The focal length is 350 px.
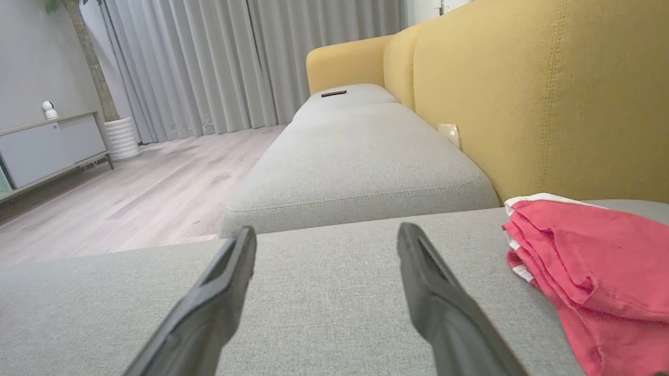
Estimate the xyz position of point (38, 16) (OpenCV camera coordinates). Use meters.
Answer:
(-2.375, -1.379, 2.738)

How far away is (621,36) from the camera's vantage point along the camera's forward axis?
505mm

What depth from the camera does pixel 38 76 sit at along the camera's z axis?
2676 mm

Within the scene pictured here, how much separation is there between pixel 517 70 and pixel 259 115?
347.4 cm

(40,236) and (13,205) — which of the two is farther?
(13,205)

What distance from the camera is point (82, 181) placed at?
2629mm

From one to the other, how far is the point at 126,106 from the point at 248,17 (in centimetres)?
160.9

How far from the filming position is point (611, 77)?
52.2 cm

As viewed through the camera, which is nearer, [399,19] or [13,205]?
[13,205]

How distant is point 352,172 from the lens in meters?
0.736

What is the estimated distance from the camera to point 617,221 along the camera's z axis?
310 mm

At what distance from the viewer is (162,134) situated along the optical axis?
3.919 metres

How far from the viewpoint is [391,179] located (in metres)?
0.694

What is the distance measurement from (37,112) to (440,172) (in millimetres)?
3226

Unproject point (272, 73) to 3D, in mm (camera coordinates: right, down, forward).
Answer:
(-642, -1176, 3696)

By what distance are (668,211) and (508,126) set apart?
0.927ft

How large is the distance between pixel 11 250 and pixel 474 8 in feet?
6.900

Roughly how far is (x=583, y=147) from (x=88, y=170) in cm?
356.2

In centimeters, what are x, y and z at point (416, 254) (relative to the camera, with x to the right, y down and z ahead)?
(2.1, 1.8, 9.2)

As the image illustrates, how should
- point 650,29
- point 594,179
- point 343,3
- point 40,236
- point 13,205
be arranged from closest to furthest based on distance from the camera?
point 650,29 → point 594,179 → point 40,236 → point 13,205 → point 343,3

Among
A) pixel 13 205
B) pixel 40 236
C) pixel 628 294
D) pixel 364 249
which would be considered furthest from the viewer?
pixel 13 205

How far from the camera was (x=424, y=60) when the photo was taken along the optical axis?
1349 millimetres

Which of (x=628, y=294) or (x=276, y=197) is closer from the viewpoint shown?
(x=628, y=294)
